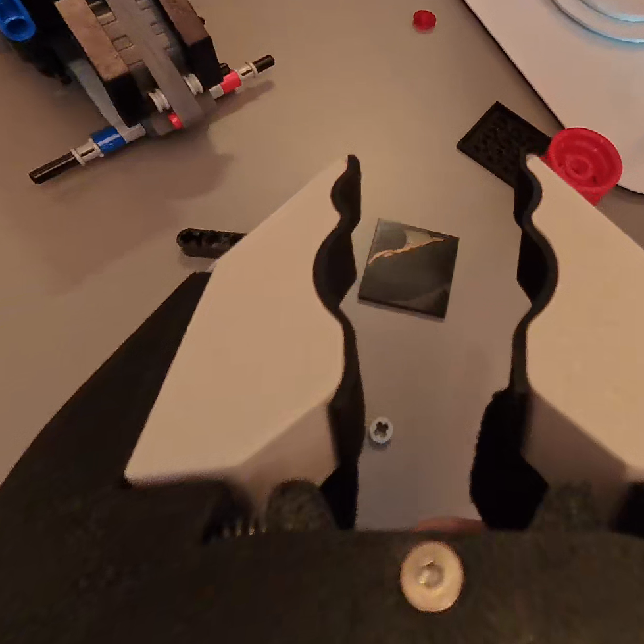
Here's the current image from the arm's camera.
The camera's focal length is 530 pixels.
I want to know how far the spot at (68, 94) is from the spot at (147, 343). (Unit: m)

0.176

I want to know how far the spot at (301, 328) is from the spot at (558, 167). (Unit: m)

0.149

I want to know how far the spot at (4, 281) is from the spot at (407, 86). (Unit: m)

0.164

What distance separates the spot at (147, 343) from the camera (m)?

0.088

